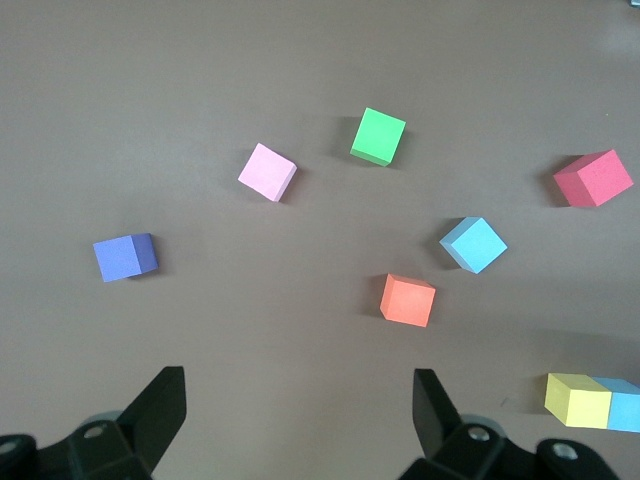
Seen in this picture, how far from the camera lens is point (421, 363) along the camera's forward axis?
0.646 metres

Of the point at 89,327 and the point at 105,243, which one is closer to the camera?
the point at 105,243

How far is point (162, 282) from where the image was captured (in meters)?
0.638

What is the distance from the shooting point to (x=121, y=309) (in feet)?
2.110

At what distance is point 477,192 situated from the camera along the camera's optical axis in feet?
2.029

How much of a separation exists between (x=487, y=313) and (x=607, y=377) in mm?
234

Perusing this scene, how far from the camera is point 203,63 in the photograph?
1.981 feet

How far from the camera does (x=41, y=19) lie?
60.0 centimetres

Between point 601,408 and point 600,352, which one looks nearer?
point 601,408

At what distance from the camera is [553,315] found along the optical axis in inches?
25.03

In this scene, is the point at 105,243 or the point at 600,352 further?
the point at 600,352

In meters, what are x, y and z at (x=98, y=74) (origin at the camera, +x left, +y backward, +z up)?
(0.355, -0.607, 0.268)

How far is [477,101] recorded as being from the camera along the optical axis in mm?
605

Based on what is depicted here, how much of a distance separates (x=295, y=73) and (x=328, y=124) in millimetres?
94

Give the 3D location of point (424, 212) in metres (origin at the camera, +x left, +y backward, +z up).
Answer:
(-0.163, -0.622, 0.051)

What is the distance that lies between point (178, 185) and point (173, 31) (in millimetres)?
239

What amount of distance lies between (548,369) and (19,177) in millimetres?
927

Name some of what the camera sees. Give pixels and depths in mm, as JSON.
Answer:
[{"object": "orange block", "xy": [409, 301], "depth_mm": 574}, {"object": "blue cube", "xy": [472, 245], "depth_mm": 565}, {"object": "purple block", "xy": [126, 256], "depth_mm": 576}, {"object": "red cube", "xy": [595, 179], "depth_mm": 553}, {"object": "pink cube", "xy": [267, 173], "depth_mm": 561}, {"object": "green block", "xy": [379, 136], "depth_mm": 553}]
